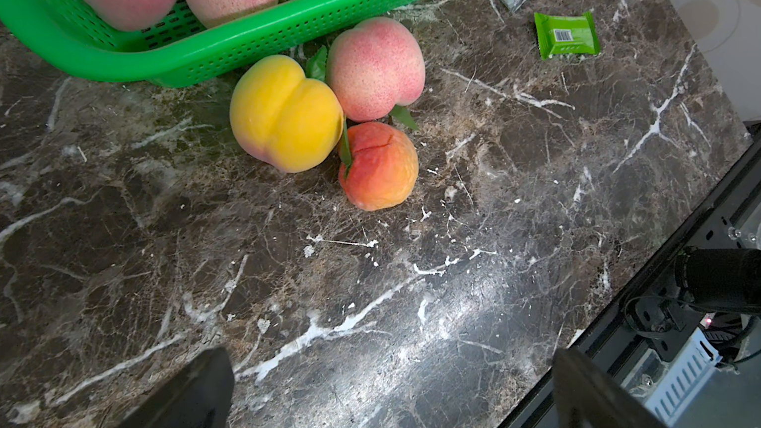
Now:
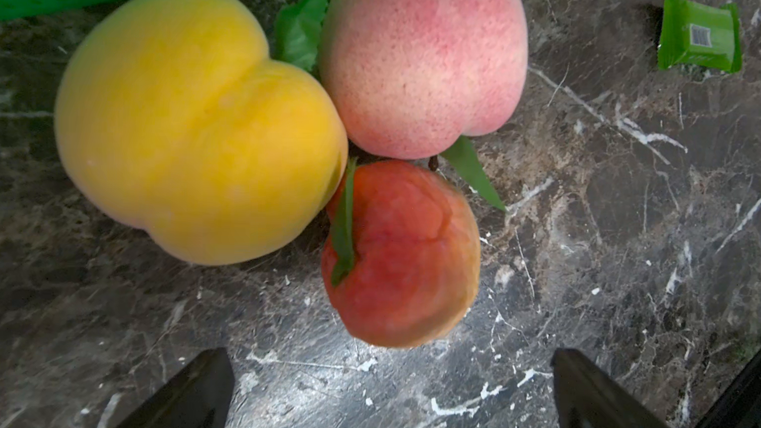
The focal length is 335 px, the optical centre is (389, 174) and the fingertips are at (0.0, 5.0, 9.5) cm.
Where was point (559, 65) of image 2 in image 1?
[469, 68]
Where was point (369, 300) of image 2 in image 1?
[359, 174]
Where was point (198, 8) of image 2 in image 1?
[280, 63]
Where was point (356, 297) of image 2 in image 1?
[354, 174]
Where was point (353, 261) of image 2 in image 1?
[351, 161]
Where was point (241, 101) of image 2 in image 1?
[298, 94]
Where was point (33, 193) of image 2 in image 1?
[203, 161]
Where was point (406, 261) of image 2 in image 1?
[373, 154]
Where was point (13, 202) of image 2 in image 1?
[195, 165]
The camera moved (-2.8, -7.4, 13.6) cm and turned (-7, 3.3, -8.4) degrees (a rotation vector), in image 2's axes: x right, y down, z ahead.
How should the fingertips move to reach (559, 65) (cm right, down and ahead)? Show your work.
Same point in image 1: (469, 68)
Lens distortion: small
Without the rotation = (469, 68) rotated by (7, -3.3, 8.4) degrees = (470, 35)
Disparity in x = 470 - 559 = -89 px
Pixels from centre = 470 - 389 = 81 px
Depth = (focal length · move right - pixels from centre · move ahead) / disparity = (335 · (-2.8) - 81 · 13.6) / (-89) = (-938 - 1101.6) / (-89) = -2039.6 / (-89) = 22.9 cm
Right of the camera ≈ 11.6 cm
Down from the camera ≈ -7.0 cm
Offset = (right, down, depth) - fingertips = (11.6, -7.0, 22.9) - (0.0, 5.0, 9.5) = (11.6, -12.0, 13.4) cm
Would the fingertips close on that exact spot? no
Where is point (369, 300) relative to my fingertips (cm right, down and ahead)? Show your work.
Same point in image 1: (359, 174)
Lens distortion: small
Without the rotation = (359, 174) rotated by (7, -3.3, 8.4) degrees = (342, 127)
Disparity in y = 127 - 300 = -173 px
Pixels from centre = 127 - 174 = -47 px
Depth = (focal length · move down - pixels from centre · move ahead) / disparity = (335 · (-7.4) - (-47) · 13.6) / (-173) = (-2479 - (-639.2)) / (-173) = -1839.8 / (-173) = 10.6 cm
Right of the camera ≈ -0.6 cm
Down from the camera ≈ 3.7 cm
Offset = (right, down, depth) - fingertips = (-0.6, 3.7, 10.6) - (0.0, 5.0, 9.5) = (-0.6, -1.3, 1.1) cm
Would the fingertips close on that exact spot? no
